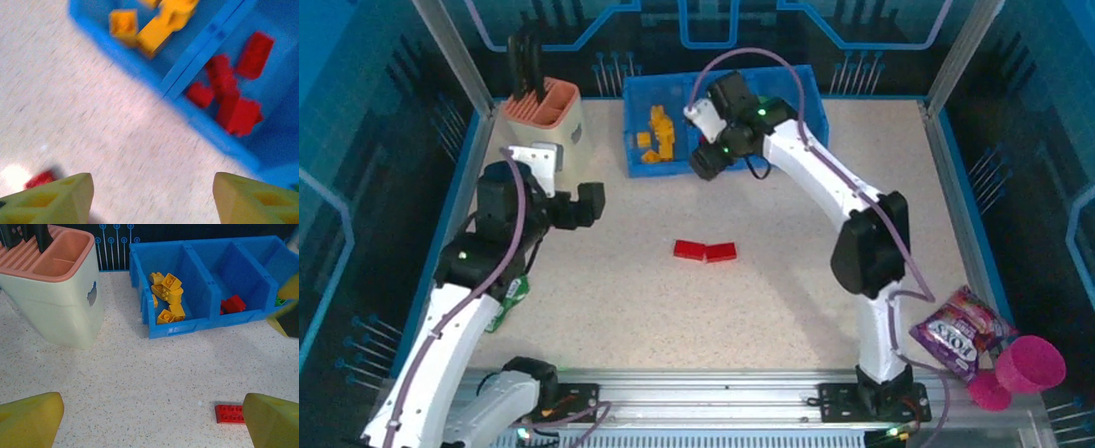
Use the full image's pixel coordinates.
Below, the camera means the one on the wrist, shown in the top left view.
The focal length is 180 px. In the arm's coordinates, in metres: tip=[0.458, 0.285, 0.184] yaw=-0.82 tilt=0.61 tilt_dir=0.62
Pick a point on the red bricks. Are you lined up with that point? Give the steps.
Red bricks: at (231, 104)
Where the gripper would land, going straight down: (141, 155)
Offset right in the image ≈ 0.107 m
Offset up in the image ≈ 0.064 m
Image right, in the arm's axes = (cos(yaw), sin(yaw)) = (cos(-0.82), sin(-0.82)) = (0.682, -0.731)
Image up, in the arm's axes = (-sin(yaw), cos(yaw)) = (0.731, 0.682)
Move = offset right × image right + offset up × image up = 0.107 × (0.682, -0.731) + 0.064 × (0.731, 0.682) = (0.120, -0.035) m
Goal = tip + move = (0.458, 0.285) + (0.120, -0.035) = (0.578, 0.250) m
Length of the move = √(0.120² + (-0.035)²) = 0.125 m
Lined up (within 0.02 m)? 0.125 ≥ 0.02, so no
